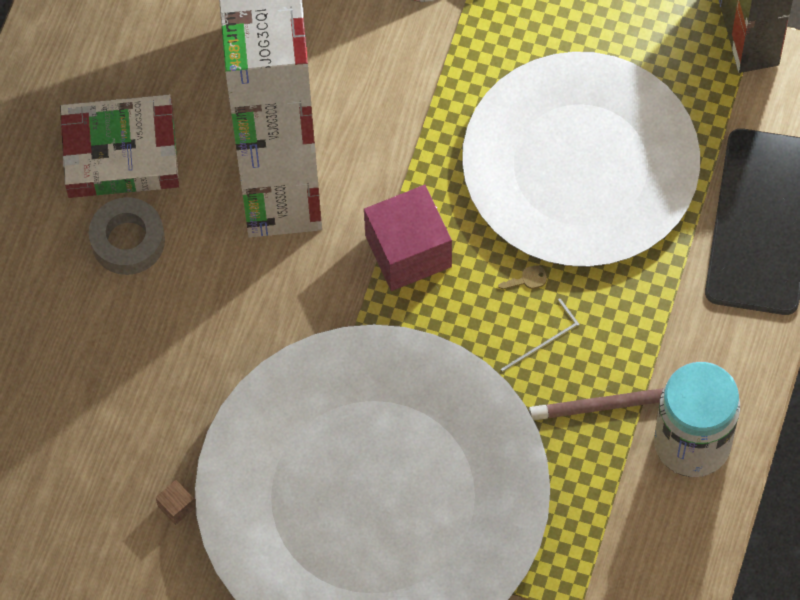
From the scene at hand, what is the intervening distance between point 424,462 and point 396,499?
0.037 metres

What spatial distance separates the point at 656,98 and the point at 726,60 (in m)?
0.073

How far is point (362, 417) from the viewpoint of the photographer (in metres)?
2.483

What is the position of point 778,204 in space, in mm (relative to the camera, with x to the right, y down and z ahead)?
(300, -76, 2548)

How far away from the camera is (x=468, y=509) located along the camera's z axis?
245.2cm

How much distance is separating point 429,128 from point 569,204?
0.431 feet

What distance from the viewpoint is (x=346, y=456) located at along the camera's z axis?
247.0 cm

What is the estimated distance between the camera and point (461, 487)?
8.068 ft

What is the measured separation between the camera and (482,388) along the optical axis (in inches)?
97.54

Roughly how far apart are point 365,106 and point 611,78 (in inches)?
7.86

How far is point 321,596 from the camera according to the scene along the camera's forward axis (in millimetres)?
2422

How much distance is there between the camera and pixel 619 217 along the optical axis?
2.546 metres

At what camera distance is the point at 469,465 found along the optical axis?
8.091 ft

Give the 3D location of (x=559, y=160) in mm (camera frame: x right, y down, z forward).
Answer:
(127, -111, 2568)

